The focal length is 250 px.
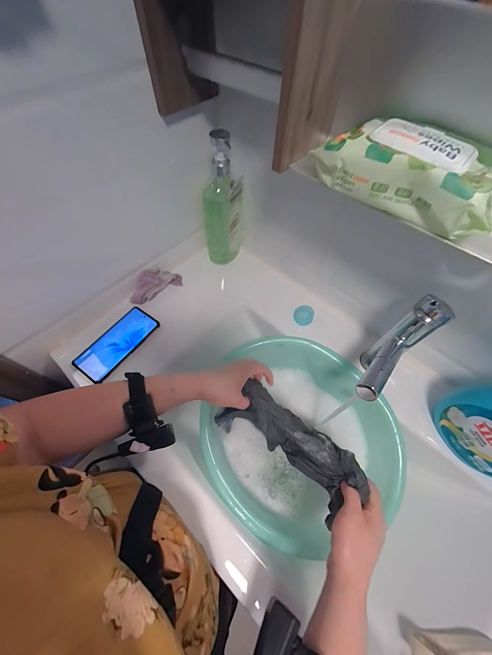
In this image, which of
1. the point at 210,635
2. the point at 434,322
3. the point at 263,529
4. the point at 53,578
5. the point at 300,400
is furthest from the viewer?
the point at 300,400

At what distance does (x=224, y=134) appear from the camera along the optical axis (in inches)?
17.30

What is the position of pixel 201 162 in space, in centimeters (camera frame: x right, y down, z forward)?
(-9.6, -35.6, 53.1)

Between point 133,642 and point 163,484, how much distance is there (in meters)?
0.220

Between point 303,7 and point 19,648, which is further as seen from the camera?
point 303,7

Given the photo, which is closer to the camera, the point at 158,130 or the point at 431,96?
the point at 431,96

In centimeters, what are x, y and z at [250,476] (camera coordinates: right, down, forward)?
(0.9, 29.3, 48.6)

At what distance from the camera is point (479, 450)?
386 mm

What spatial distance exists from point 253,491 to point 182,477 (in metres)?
0.152

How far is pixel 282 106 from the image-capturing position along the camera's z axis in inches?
10.43

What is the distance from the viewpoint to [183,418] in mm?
521

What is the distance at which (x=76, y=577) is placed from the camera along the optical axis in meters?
0.183

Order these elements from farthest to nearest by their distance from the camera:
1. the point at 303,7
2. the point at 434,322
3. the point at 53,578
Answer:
the point at 434,322 > the point at 303,7 > the point at 53,578

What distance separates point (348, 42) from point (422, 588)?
758 mm

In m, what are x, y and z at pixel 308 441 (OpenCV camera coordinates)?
(0.097, 0.178, 0.382)

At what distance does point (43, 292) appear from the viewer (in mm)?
429

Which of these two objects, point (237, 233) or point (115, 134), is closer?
point (115, 134)

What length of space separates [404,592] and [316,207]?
2.304 feet

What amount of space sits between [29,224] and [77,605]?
44.8 centimetres

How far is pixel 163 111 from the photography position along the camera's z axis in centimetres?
41.0

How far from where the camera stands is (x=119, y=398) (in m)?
0.325

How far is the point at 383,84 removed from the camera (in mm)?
298

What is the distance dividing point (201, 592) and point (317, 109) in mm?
577
